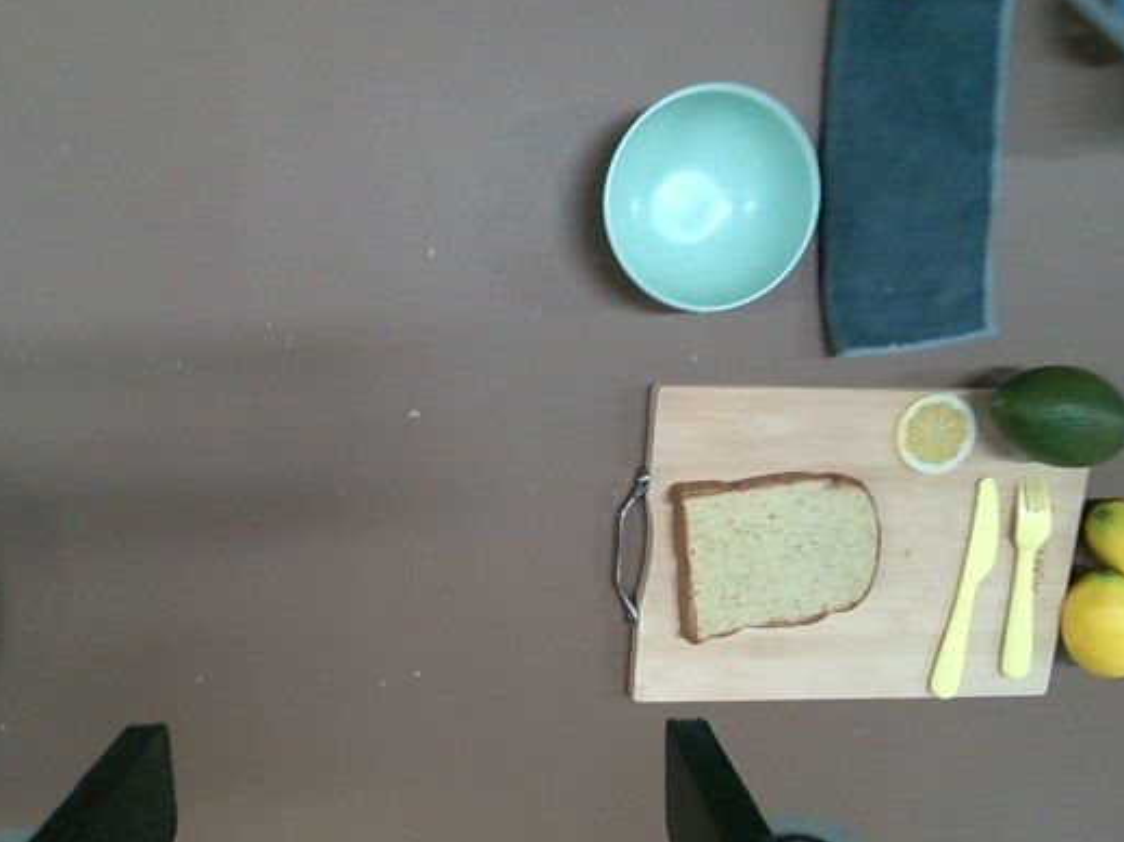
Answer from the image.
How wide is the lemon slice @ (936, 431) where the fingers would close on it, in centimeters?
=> 5.8
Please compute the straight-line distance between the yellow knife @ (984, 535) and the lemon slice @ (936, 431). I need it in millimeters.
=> 93
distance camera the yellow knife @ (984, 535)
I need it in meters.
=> 0.611
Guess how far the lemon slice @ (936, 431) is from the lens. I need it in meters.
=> 0.589
